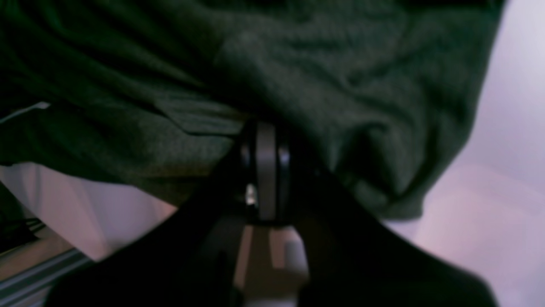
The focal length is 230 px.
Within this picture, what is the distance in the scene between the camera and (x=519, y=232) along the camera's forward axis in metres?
0.086

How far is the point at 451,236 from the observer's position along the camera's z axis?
0.317ft

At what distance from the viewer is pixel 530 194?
3.30 inches

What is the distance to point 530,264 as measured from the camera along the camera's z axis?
8.4cm

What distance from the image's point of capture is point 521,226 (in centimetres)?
8.6

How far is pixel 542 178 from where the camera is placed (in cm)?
8.1

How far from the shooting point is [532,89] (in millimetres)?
79
